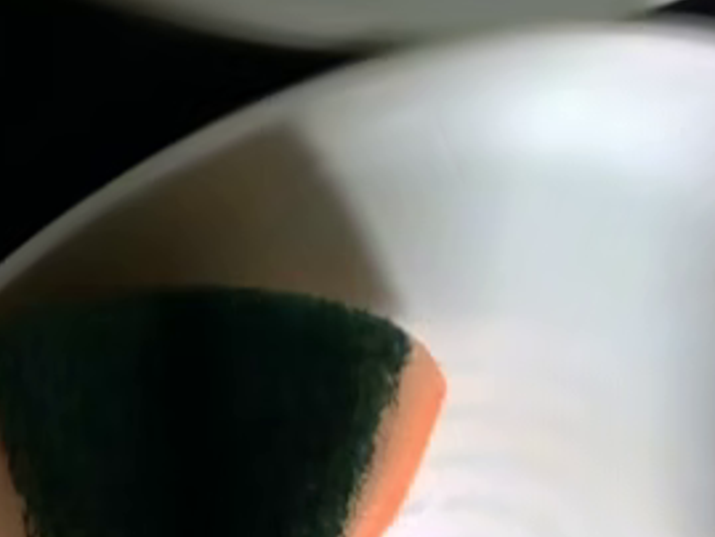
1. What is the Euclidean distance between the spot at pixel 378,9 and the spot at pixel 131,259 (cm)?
3.6 cm
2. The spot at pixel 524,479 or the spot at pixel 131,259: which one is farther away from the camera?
the spot at pixel 524,479
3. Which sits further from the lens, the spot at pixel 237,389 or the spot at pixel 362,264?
the spot at pixel 362,264
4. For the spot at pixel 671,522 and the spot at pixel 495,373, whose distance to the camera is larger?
the spot at pixel 671,522
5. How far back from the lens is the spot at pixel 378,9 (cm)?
9.2 cm
